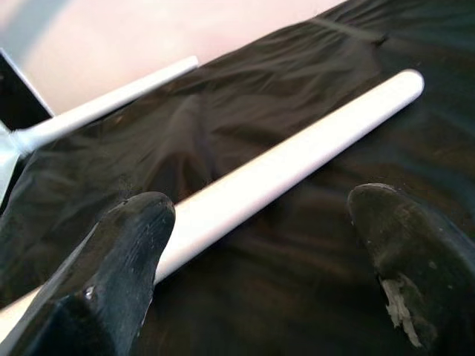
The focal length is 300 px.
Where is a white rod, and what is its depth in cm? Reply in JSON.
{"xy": [220, 207], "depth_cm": 19.0}
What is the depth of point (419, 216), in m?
0.070
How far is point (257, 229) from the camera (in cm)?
18.9
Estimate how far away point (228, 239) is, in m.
0.190
